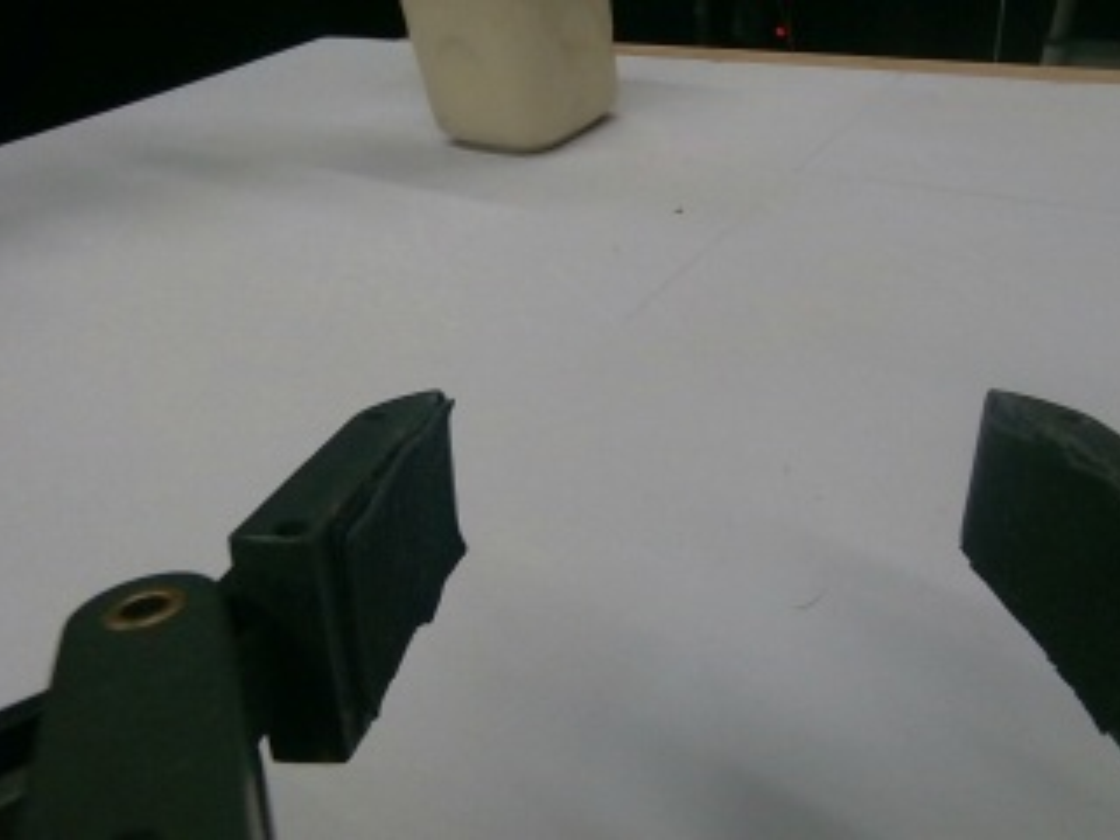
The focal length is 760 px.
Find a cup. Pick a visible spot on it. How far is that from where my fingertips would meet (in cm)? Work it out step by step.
Where the fingertips would meet: at (710, 463), depth ≈ 11.2 cm
Cup: at (509, 64), depth ≈ 34.7 cm
Forward = object depth - fingertip depth = 34.7 - 11.2 = 23.5 cm
Right of the fingertips ≈ -7.3 cm
Down from the fingertips ≈ -16.9 cm
Distance = √(forward² + right² + down²) = √(23.5² + (-7.3)² + (-16.9)²) = 29.9 cm
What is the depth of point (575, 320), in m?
0.254
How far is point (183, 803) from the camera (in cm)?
4.6
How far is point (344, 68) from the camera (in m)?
0.547
